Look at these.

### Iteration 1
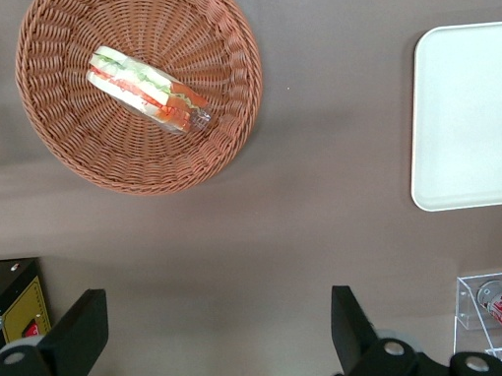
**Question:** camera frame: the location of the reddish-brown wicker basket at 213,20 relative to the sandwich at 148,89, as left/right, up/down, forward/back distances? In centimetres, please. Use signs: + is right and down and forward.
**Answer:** +6.5, -9.9, +6.9


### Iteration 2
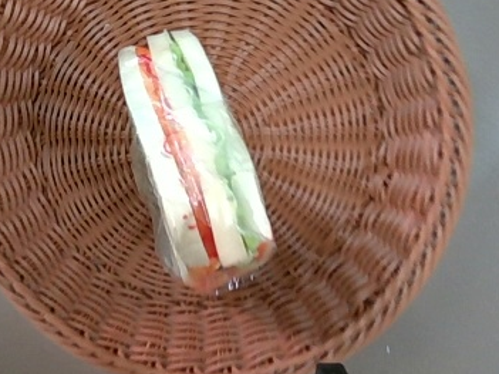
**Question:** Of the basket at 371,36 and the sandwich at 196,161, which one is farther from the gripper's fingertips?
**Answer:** basket

